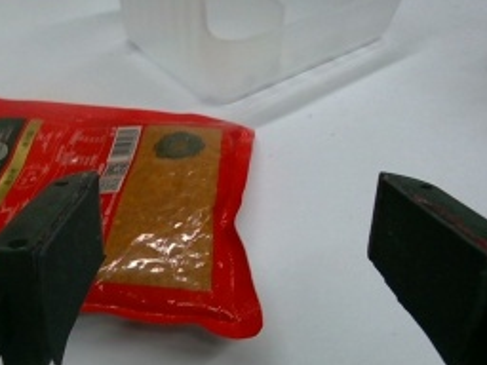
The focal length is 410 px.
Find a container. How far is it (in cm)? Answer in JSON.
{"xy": [240, 14], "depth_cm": 30.2}
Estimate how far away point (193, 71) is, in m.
0.284
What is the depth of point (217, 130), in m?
0.251
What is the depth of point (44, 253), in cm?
6.8
